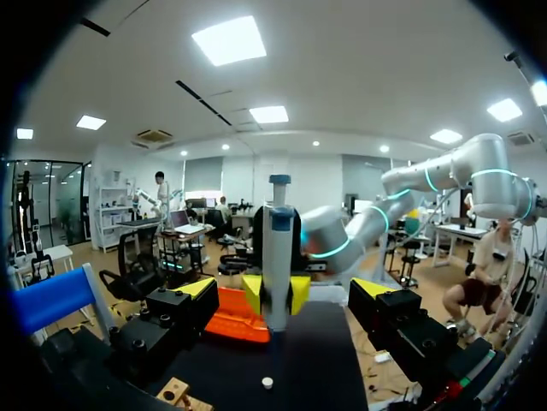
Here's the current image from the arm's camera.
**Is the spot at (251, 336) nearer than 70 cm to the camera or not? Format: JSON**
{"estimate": true}

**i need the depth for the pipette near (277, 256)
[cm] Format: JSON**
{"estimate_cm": 14}

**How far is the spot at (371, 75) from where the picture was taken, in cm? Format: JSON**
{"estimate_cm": 148}

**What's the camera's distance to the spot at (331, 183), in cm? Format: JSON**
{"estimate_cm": 515}

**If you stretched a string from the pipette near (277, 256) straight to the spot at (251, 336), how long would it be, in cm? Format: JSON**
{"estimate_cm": 41}

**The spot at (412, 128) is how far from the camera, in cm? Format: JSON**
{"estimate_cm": 263}

